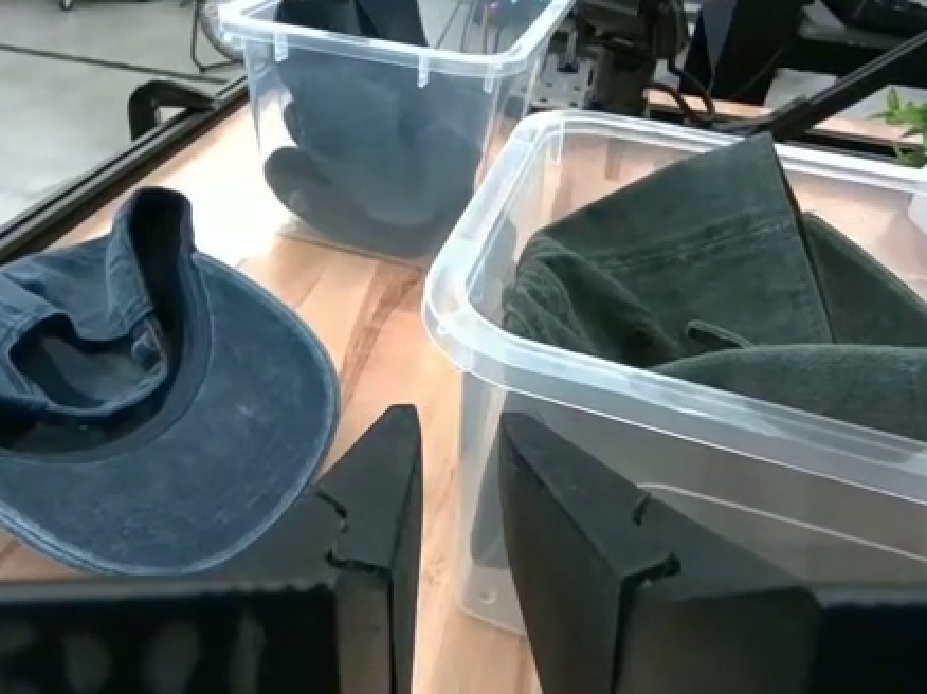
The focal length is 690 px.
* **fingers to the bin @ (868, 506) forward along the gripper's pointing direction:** 2 inches
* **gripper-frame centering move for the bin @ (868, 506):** 4 inches right; 2 inches down
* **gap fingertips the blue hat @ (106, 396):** 11 inches
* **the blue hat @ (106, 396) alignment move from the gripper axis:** 6 inches left; 4 inches down
